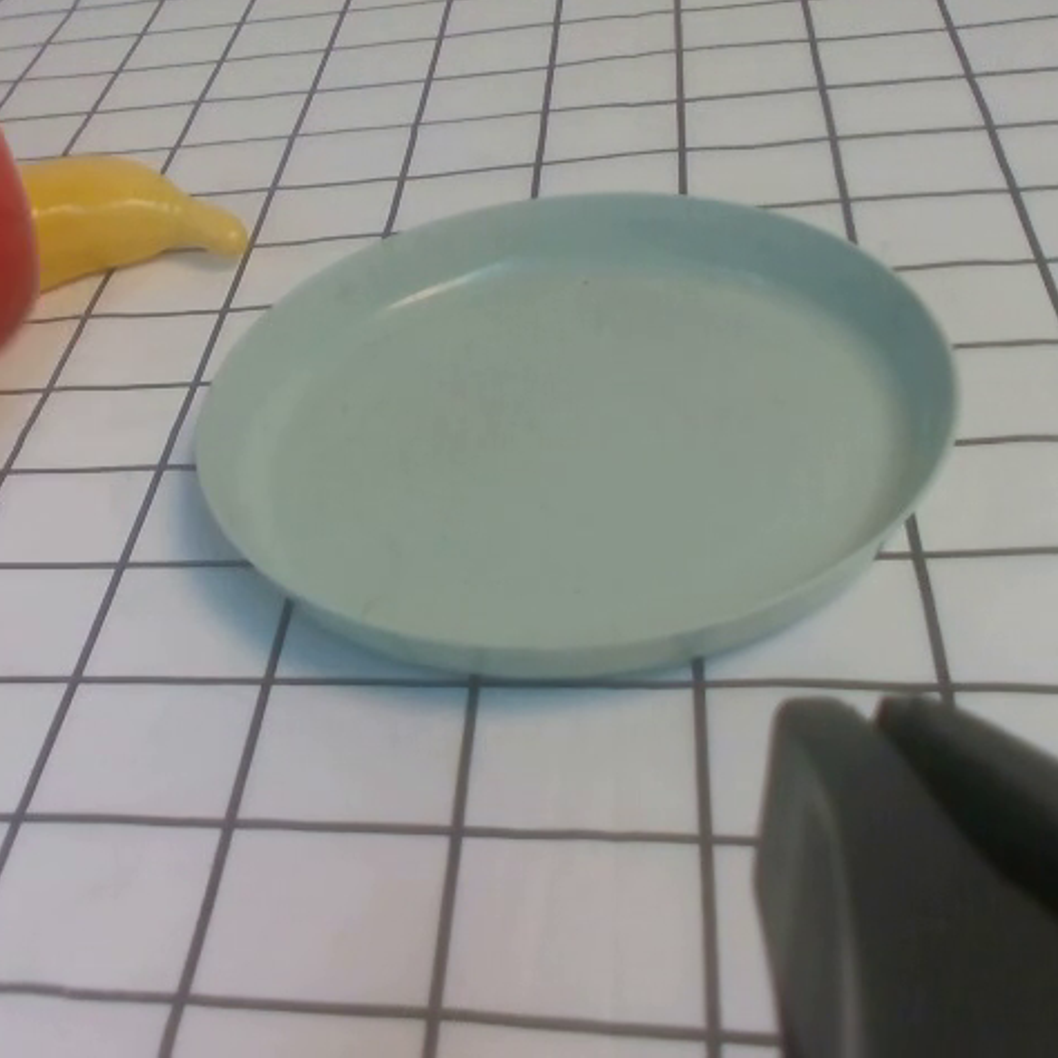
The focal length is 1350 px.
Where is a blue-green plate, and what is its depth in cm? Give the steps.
Location: (585, 414)
Edges: (197, 436), (951, 436)
Apparent size = 951 - 197 = 754 px
True size ≈ 19.2 cm
Depth = focal length * true size / apparent size = 1350 * 19.2 / 754 = 34.4 cm
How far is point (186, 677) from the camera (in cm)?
32.7
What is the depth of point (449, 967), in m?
0.256
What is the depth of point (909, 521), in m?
0.321
